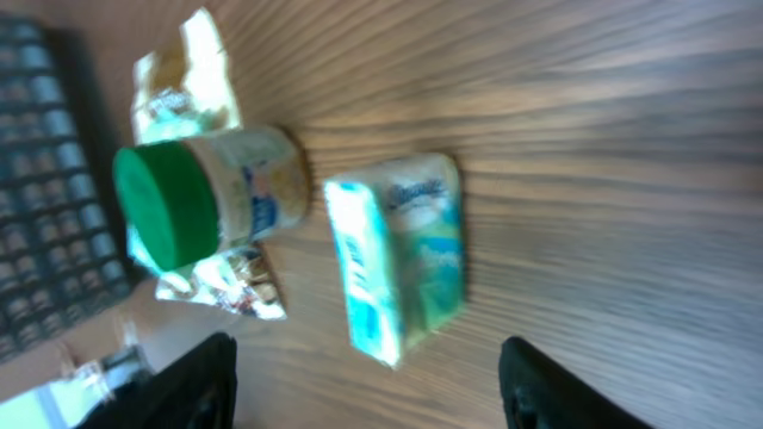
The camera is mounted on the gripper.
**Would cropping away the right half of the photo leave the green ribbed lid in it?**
yes

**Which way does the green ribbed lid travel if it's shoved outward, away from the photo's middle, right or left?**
left

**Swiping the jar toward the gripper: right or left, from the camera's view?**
right

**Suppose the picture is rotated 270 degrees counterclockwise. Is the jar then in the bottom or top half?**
top

